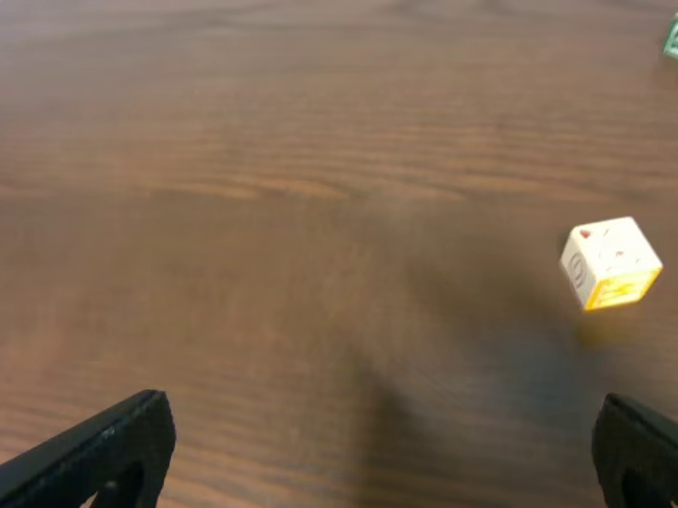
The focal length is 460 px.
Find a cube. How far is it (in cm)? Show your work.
Position in the image: (609, 258)
Edges: (590, 224), (630, 302)
Span in the image = √((630 − 590)² + (302 − 224)²) = 88 px
Actual span ≈ 4.3 cm
Depth = focal length × actual span ÷ span in the image = 460 × 4.3 ÷ 88 = 22.5 cm
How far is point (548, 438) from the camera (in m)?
0.19
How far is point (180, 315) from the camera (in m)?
0.25
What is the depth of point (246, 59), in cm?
41.3
